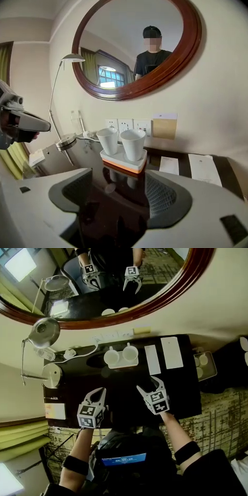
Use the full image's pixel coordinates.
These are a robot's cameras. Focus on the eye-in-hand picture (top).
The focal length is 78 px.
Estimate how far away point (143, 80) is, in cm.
27.3
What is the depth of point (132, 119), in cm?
38.9
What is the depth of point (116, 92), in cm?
35.9
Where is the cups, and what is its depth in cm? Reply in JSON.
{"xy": [108, 141], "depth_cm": 27.5}
